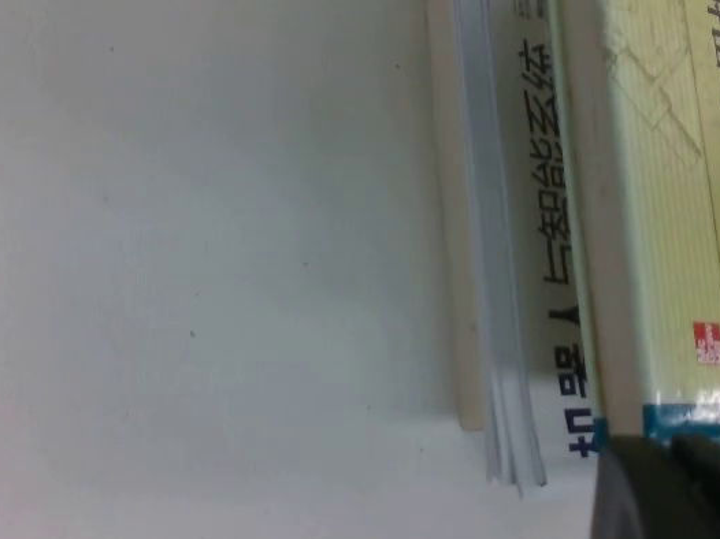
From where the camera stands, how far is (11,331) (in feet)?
0.79

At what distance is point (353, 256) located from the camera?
12.27 inches

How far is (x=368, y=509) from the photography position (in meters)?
0.29

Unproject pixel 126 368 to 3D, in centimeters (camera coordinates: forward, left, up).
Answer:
(25.5, 7.3, -3.1)

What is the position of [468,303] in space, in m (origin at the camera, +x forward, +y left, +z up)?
(0.319, -0.042, -0.013)

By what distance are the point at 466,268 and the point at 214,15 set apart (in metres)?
0.13

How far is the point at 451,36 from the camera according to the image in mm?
345

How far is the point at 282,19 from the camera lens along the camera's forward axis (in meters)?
0.32

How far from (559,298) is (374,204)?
0.257 ft

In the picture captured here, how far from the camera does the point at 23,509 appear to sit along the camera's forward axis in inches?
9.07

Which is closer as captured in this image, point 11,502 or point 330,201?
point 11,502

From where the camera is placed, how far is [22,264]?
24.7cm

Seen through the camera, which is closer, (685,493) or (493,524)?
(685,493)

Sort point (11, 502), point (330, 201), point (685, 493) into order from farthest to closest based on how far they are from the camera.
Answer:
point (330, 201) → point (11, 502) → point (685, 493)

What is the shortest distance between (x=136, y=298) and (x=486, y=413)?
4.92 inches

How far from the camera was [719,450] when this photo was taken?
4.15 inches

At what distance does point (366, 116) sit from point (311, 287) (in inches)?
3.08

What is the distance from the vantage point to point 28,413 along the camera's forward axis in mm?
237

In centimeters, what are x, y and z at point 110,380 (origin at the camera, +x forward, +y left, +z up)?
(25.2, 7.7, -3.4)

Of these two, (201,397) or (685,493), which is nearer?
(685,493)

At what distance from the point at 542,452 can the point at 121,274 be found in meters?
0.15

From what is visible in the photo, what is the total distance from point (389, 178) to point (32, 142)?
0.443 ft

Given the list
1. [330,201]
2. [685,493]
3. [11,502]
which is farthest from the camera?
[330,201]
